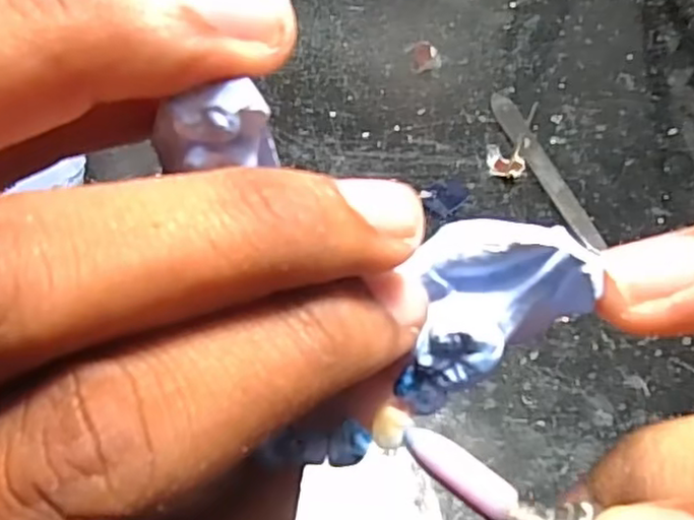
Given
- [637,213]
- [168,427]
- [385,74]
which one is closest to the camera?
[168,427]

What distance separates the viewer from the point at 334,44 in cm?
37.7

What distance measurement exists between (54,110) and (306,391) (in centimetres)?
4.2

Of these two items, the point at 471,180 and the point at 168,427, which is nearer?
the point at 168,427

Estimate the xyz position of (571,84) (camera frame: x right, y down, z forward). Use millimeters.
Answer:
(123, -96, 372)

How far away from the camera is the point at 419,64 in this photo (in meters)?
0.366

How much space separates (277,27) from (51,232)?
3.5cm

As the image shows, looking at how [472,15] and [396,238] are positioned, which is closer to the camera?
[396,238]

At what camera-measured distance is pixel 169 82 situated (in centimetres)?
7.4

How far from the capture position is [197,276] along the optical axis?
71 millimetres

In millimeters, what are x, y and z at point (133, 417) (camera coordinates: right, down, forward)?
(-21, 16, 69)

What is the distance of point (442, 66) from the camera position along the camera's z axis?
370mm

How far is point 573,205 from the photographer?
0.323m

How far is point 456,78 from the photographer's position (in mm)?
368

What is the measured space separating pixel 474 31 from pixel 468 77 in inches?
1.59

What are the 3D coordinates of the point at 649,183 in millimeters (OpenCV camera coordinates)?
(147, -38, 335)

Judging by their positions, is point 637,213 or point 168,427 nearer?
point 168,427

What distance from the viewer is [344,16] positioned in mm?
391

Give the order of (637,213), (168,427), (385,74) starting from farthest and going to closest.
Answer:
1. (385,74)
2. (637,213)
3. (168,427)

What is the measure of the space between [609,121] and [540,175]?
0.203ft

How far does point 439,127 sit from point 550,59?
3.47 inches

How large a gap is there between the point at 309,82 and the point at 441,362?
0.283m

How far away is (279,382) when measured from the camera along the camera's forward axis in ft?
0.253
